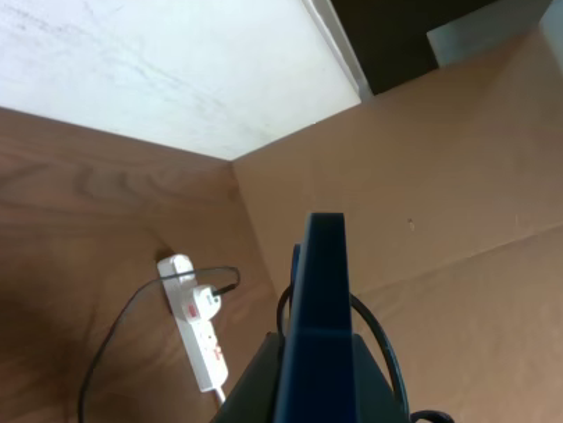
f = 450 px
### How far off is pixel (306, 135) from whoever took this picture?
about 105.3 cm

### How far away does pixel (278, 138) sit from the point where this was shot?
about 107.5 cm

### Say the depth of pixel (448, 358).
about 94.1 cm

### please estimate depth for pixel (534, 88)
about 87.4 cm

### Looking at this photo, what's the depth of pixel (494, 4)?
about 93.2 cm

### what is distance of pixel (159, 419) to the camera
about 59.3 cm

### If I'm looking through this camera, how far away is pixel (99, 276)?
about 59.0 cm

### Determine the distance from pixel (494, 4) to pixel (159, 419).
about 100.3 cm

